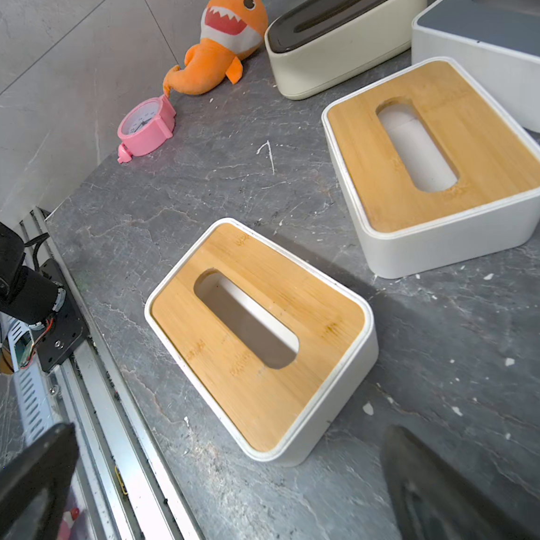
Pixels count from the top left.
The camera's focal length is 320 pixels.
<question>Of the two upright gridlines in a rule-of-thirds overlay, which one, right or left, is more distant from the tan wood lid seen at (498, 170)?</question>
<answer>left</answer>
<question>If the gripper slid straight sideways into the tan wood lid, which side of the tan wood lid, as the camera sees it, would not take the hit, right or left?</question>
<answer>right</answer>
